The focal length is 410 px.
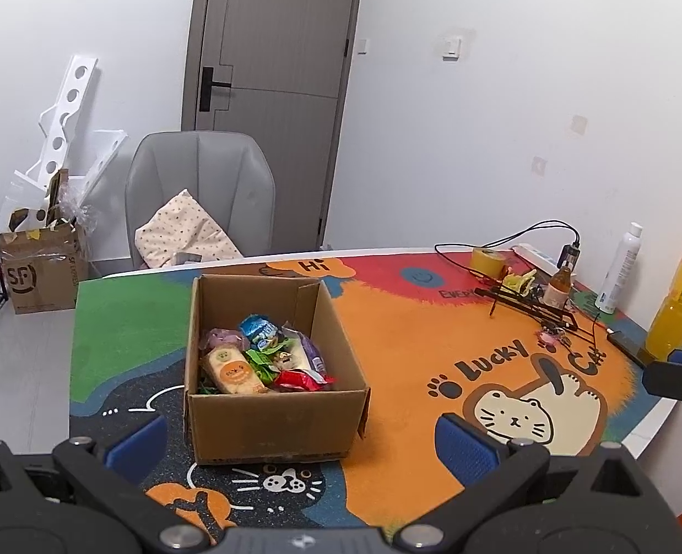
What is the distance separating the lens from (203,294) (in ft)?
1.523

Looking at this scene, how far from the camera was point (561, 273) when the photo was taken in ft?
2.548

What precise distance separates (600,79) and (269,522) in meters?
1.260

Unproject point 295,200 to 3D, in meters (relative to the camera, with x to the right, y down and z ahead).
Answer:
(-0.256, -0.444, 2.326)

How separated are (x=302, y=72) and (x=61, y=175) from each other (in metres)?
1.303

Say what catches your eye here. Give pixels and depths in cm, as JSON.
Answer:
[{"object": "orange circle", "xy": [235, 372], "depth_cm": 37.1}, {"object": "blue pack", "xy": [260, 331], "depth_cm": 44.6}, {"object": "dotted cushion", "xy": [180, 234], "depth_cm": 113.0}, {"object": "red wrapper", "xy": [304, 380], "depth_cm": 37.3}]

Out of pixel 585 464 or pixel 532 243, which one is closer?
pixel 585 464

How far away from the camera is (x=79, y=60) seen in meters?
1.402

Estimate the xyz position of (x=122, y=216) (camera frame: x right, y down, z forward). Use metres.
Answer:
(-1.058, -0.318, 1.791)

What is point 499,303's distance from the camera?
2.540 ft

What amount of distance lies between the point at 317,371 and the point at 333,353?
2.7 centimetres

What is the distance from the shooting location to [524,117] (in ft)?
3.809

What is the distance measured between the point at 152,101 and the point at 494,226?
1610mm

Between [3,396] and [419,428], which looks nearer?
[419,428]

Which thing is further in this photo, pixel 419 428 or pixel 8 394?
pixel 8 394

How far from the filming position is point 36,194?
139.2cm

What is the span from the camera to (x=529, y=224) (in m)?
1.198

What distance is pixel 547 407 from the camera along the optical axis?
504mm
